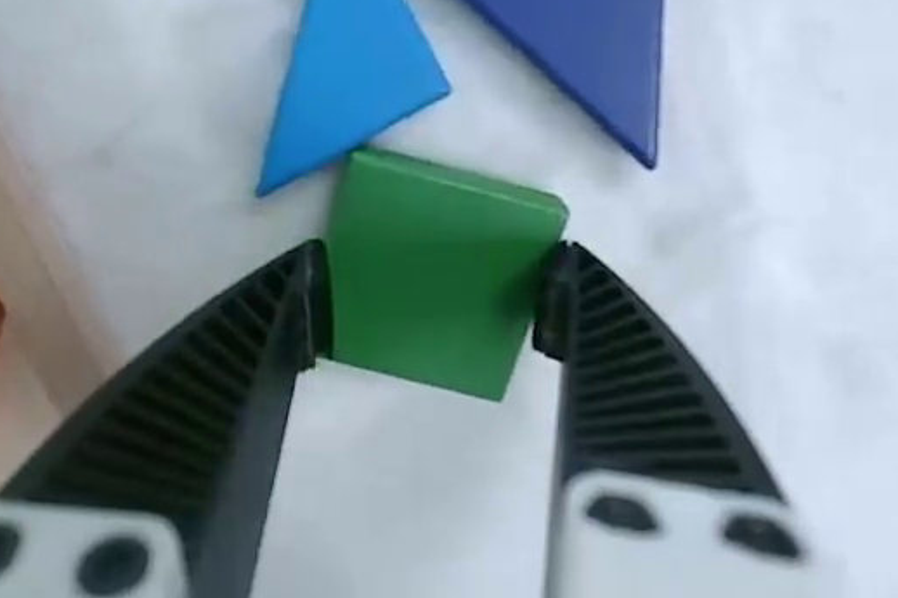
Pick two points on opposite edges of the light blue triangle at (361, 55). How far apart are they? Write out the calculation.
Actual size ≈ 2.4 cm
Edges: (295, 38), (446, 78)
Size in pixels = √((446 - 295)² + (78 - 38)²) = 156 px
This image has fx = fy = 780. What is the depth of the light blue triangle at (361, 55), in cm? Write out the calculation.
Distance = focal length · actual size / size in pixels = 780 · 2.4 / 156 = 12.0 cm
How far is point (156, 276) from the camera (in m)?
0.14
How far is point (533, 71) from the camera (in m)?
0.12
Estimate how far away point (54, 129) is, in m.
0.13
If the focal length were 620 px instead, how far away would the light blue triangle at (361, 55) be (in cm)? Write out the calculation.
Distance = focal length · actual size / size in pixels = 620 · 2.4 / 156 = 9.5 cm
